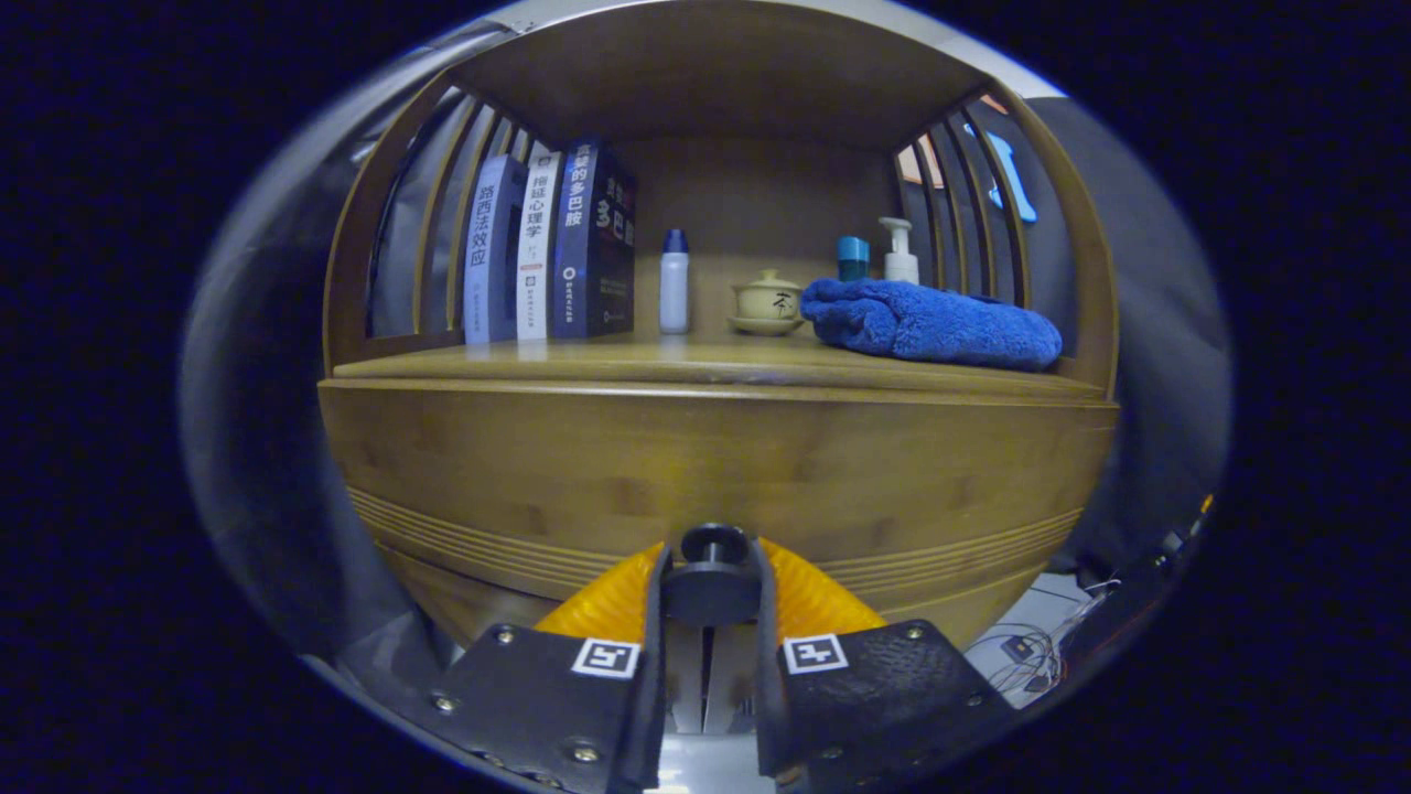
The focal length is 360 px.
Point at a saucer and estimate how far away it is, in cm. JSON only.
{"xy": [746, 323], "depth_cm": 37.2}
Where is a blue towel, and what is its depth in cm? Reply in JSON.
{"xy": [879, 318], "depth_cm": 18.6}
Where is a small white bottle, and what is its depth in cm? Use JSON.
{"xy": [674, 249], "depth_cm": 36.3}
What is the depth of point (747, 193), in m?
0.42
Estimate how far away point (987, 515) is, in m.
0.14
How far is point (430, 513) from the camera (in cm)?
14.8
